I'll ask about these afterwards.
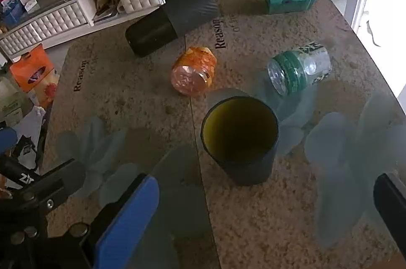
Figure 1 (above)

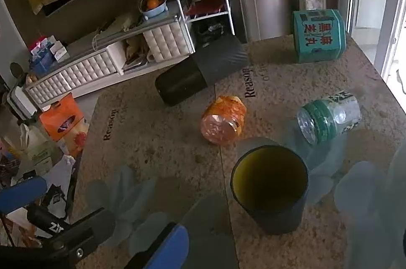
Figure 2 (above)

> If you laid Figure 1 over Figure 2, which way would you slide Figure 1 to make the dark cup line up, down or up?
down
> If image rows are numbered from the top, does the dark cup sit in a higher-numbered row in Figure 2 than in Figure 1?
yes
